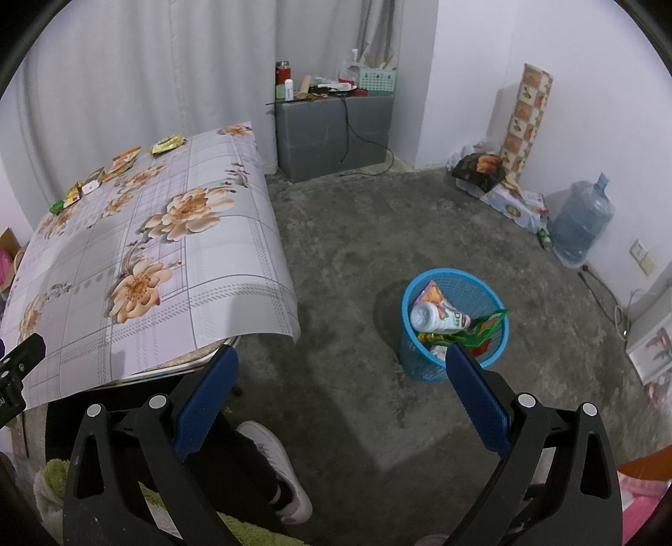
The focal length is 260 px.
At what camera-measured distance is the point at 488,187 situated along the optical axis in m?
1.046

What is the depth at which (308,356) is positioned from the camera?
2.174ft

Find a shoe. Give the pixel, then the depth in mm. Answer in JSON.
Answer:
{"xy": [276, 463], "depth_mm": 413}

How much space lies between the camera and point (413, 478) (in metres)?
0.460

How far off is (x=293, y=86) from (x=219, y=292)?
3.610 ft

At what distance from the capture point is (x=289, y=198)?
3.636 feet

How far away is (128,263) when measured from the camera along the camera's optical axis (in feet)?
0.749

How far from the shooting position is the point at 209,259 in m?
0.232

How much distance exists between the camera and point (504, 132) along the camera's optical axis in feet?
3.806

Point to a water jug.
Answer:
[582,223]

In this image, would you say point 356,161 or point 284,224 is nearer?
point 284,224

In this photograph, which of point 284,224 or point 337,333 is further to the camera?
point 284,224

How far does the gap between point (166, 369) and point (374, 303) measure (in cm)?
65.4

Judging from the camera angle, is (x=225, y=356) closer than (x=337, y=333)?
Yes

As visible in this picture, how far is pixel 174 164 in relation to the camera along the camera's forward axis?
1.285ft

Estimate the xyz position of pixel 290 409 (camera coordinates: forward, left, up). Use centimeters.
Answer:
(56.8, 12.8, -32.6)

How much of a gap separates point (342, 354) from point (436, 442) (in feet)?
1.134

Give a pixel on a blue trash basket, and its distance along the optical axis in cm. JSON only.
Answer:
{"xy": [454, 332], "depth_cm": 54.9}

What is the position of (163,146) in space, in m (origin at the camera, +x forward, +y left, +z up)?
(0.421, 0.402, 0.292)

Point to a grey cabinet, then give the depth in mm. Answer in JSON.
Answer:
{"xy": [332, 126], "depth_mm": 1032}

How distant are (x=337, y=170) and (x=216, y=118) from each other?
0.652 m
